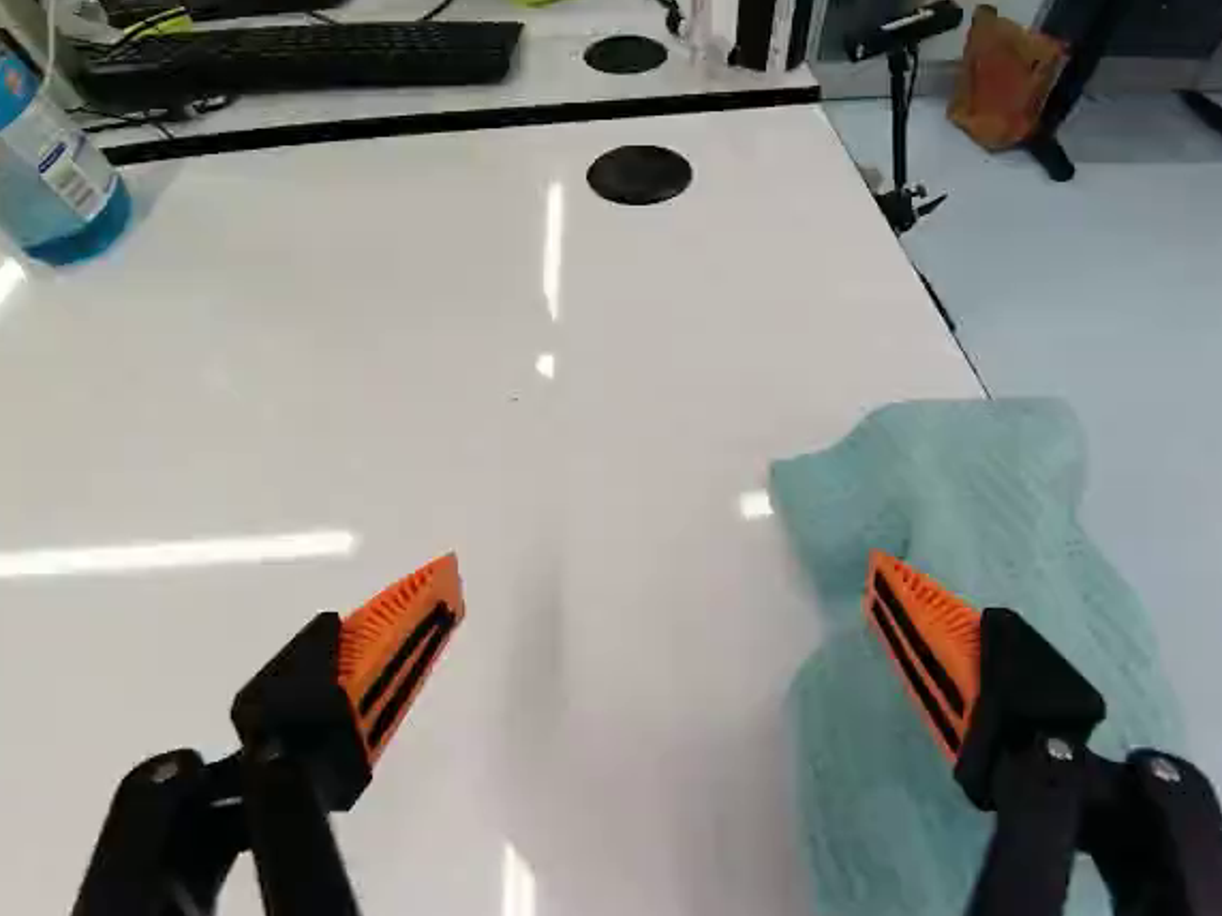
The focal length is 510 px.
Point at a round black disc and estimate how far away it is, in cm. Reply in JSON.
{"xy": [640, 174], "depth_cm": 43.6}
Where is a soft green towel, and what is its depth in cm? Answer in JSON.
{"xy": [964, 489], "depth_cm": 22.3}
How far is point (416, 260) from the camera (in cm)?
37.6
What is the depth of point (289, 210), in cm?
40.0
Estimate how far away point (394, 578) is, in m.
0.248
